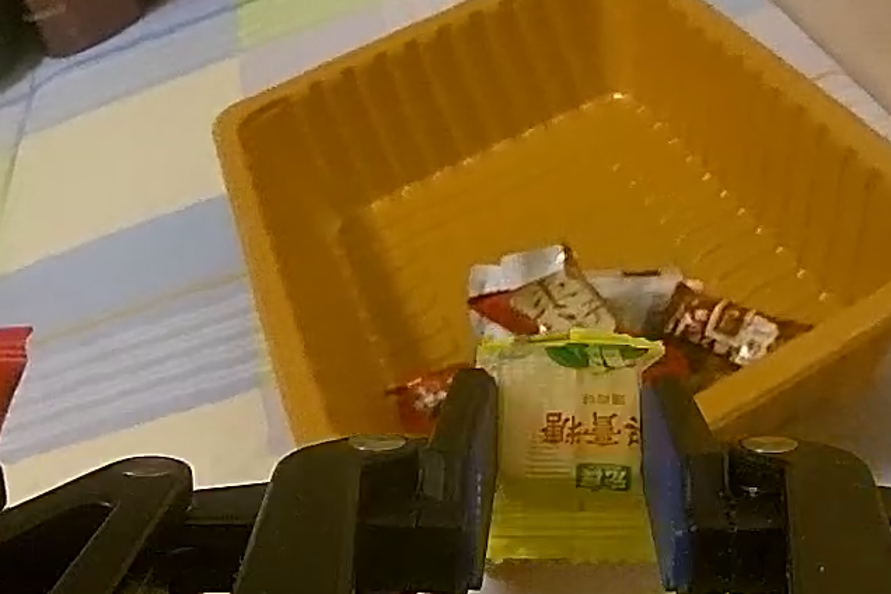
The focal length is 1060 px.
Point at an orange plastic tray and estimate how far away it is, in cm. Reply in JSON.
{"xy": [582, 104], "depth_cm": 50.9}
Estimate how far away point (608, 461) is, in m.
0.133
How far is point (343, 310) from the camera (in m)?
0.407
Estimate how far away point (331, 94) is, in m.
0.469
